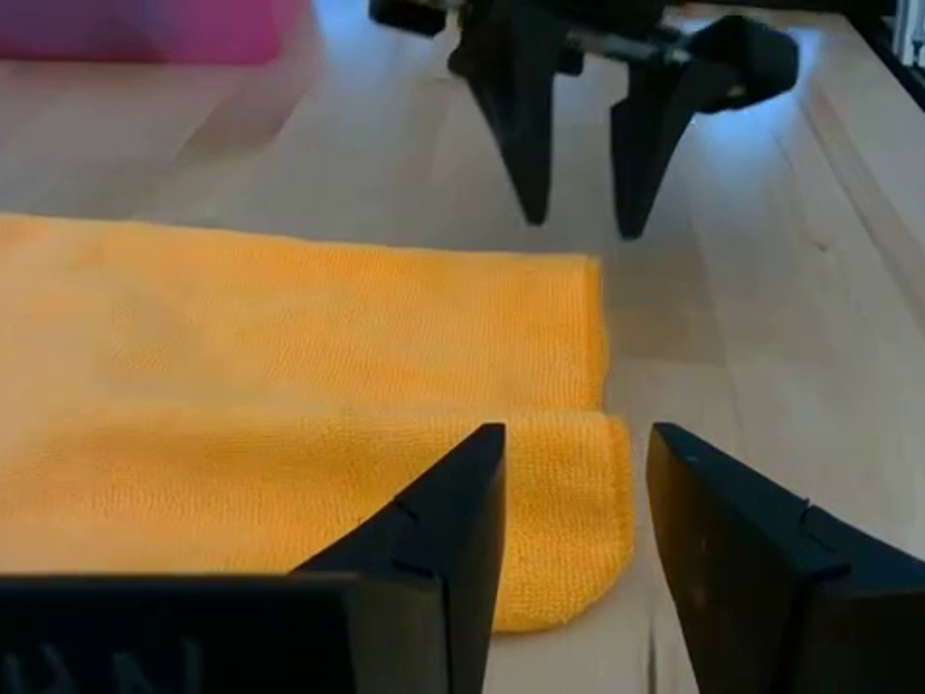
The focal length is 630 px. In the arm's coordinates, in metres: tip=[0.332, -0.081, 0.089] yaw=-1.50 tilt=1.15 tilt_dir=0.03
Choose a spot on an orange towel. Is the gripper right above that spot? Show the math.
Orange towel: at (184, 392)
Spot straight below the gripper: (525, 655)
Gap right in the image ≈ -0.124 m
Gap up in the image ≈ 0.088 m
Image right, in the arm's axes = (cos(yaw), sin(yaw)) = (cos(-1.50), sin(-1.50)) = (0.071, -0.997)
Image up, in the arm's axes = (-sin(yaw), cos(yaw)) = (0.997, 0.071)
Move = gap right × image right + gap up × image up = -0.124 × (0.071, -0.997) + 0.088 × (0.997, 0.071) = (0.079, 0.130) m
Target = tip + move = (0.332, -0.081) + (0.079, 0.130) = (0.411, 0.049) m
Distance to move = √(0.079² + 0.130²) = 0.152 m
Lined up (within 0.02 m)? 0.152 ≥ 0.02, so no
